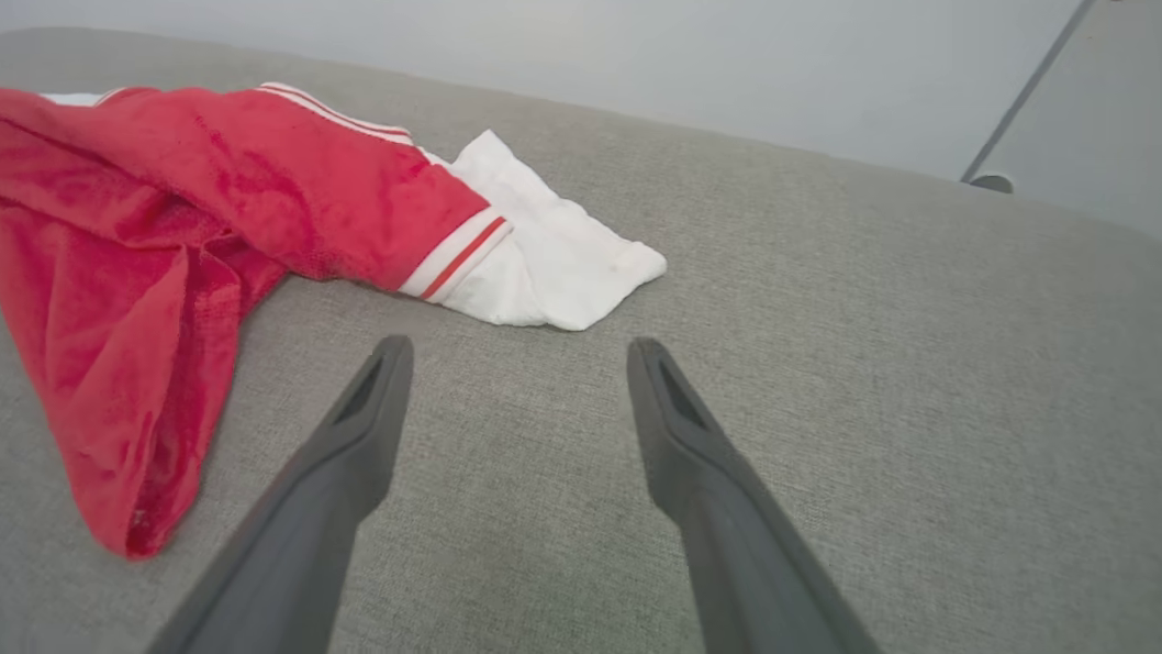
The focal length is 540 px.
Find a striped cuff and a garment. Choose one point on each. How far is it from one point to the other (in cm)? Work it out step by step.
Striped cuff: pixel (476, 237), depth ~ 23.7 cm
Garment: pixel (154, 196), depth ~ 26.1 cm
Difference across the image ~ 16.0 cm
Depth difference = 26.1 - 23.7 = 2.4 cm
Distance = sqrt(difference across the image**2 + depth difference**2) = sqrt(16.0**2 + 2.4**2) = 16.2 cm
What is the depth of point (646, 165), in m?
0.34
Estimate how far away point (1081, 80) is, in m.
0.47
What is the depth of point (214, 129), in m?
0.26
